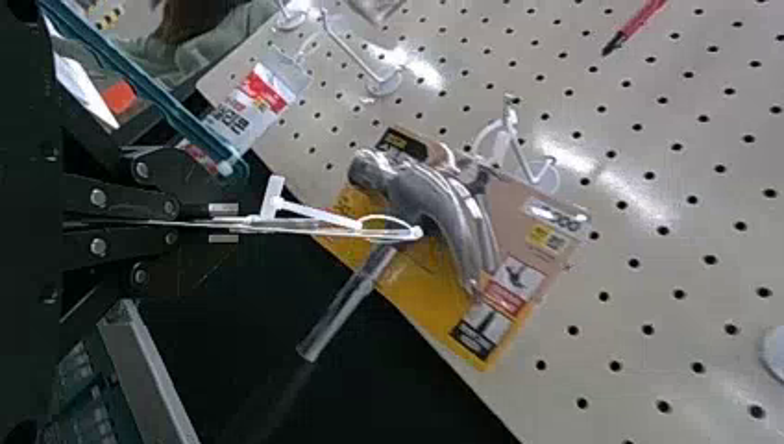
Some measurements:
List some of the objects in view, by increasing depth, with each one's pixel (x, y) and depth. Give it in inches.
- packaged metal faucet: [494, 245], 7.9 in
- white peg hook: [542, 174], 11.4 in
- white peg hook: [378, 84], 15.0 in
- white peg hook: [287, 19], 18.3 in

